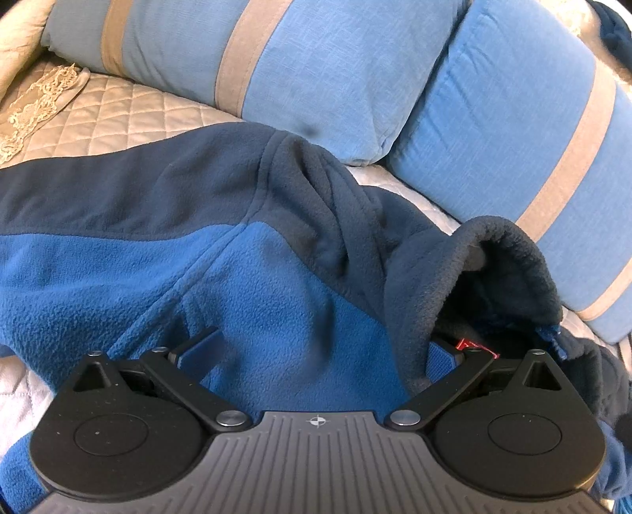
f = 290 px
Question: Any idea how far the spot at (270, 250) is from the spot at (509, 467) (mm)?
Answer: 154 millimetres

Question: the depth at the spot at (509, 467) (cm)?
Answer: 3.6 centimetres

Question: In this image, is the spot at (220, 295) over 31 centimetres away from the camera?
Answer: nope

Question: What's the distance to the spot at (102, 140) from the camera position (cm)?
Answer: 22.3 centimetres

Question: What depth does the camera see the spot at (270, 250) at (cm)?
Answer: 16.8 centimetres

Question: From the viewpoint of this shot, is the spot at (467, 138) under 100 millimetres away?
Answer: nope

